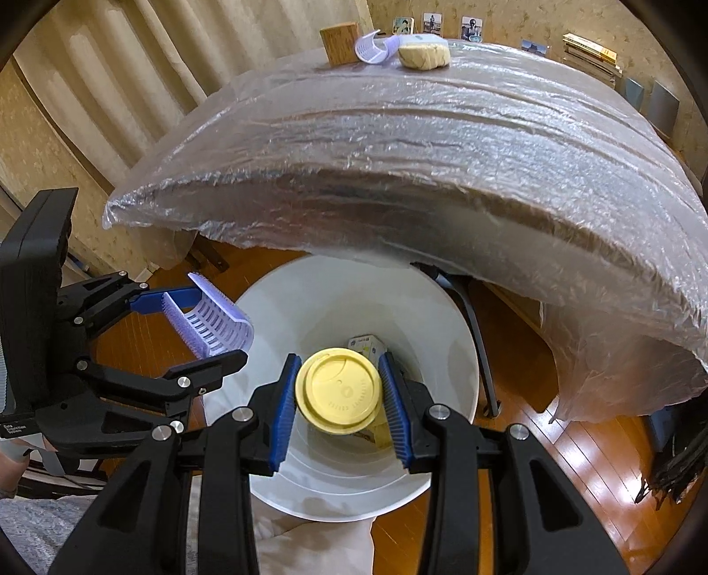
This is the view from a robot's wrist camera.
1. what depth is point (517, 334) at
The photo places point (517, 334) at a depth of 83.6 centimetres.
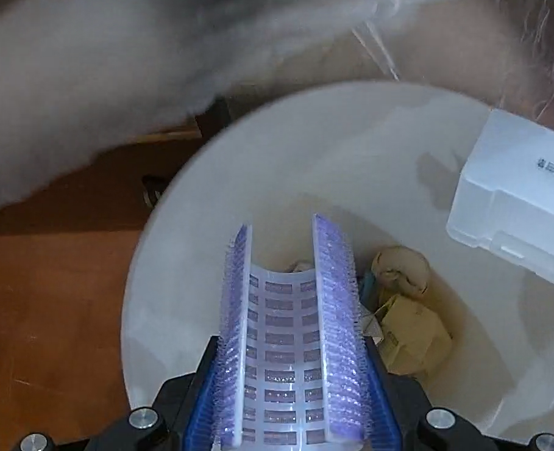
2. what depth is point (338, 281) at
The photo places point (338, 281) at a depth of 11.0 centimetres.
